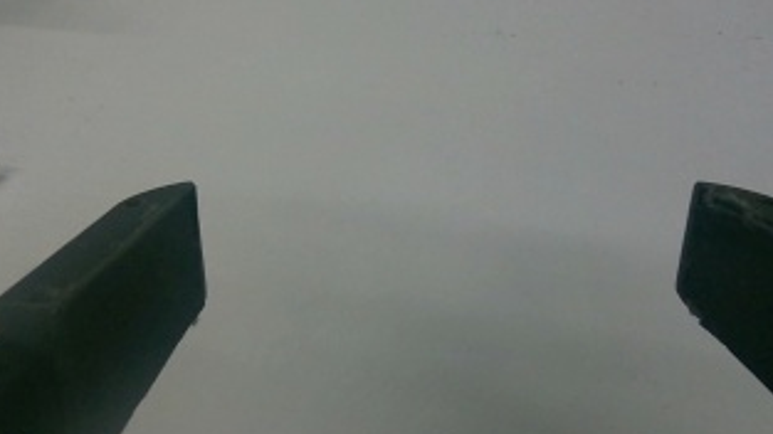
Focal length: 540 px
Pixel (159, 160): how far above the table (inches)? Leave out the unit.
0.0
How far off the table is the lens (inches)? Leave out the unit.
5.8
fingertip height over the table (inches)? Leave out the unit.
2.1
